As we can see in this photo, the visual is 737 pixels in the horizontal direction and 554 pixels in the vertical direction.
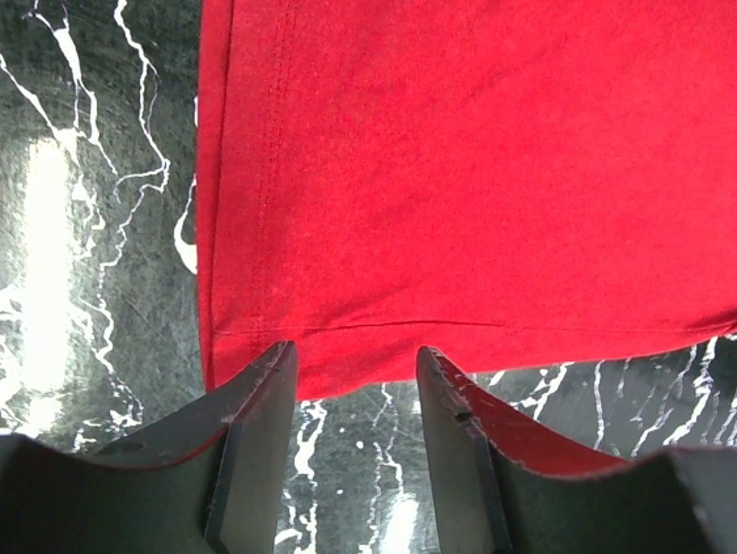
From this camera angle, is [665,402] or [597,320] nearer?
[597,320]

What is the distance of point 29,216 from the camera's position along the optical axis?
19.5 centimetres

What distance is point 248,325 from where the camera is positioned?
0.23 m

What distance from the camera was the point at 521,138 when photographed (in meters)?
0.26

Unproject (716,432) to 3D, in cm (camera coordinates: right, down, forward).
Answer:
(26.9, 12.0, 38.9)

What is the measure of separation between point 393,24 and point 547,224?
0.428 ft

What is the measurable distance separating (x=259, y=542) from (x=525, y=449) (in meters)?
0.06

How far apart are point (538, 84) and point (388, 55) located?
8.1 centimetres

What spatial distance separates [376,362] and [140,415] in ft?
0.38

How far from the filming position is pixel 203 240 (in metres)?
0.22

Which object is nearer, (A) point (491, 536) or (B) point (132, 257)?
(A) point (491, 536)

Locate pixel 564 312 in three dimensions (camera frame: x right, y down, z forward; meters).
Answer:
(0.115, 0.021, 0.298)

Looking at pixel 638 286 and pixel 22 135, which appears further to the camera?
pixel 638 286

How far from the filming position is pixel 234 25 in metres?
0.20

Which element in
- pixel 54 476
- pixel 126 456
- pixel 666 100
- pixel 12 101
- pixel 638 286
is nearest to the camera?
pixel 54 476

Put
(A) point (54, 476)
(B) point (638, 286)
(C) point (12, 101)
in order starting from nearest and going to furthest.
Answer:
1. (A) point (54, 476)
2. (C) point (12, 101)
3. (B) point (638, 286)

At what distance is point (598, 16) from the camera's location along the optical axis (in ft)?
0.84

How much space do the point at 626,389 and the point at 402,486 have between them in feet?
0.55

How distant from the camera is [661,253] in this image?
1.023 feet

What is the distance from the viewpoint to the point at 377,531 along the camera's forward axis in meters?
0.30

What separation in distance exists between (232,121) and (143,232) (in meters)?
0.06

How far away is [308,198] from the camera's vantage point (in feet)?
0.75

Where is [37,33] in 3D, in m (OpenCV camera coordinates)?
(-0.119, -0.087, 0.182)
